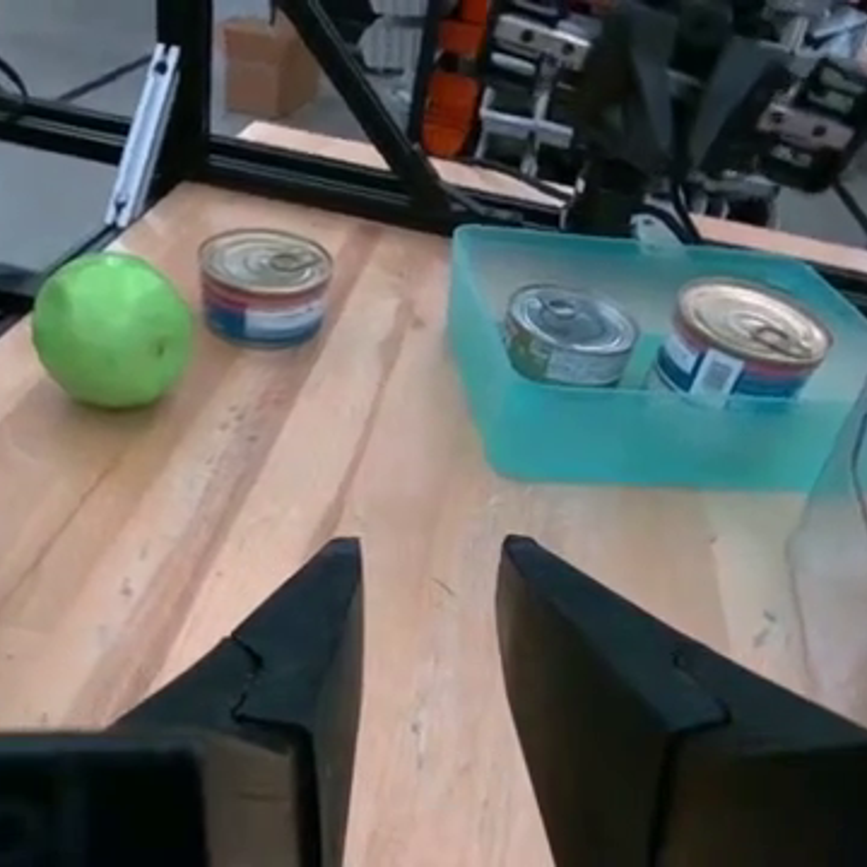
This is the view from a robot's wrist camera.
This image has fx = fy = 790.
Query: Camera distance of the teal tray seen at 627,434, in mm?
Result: About 416 mm.
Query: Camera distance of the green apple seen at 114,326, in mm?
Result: About 386 mm.
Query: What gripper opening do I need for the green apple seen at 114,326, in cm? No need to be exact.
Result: About 8 cm.
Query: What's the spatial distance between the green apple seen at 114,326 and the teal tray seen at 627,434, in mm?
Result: About 270 mm.
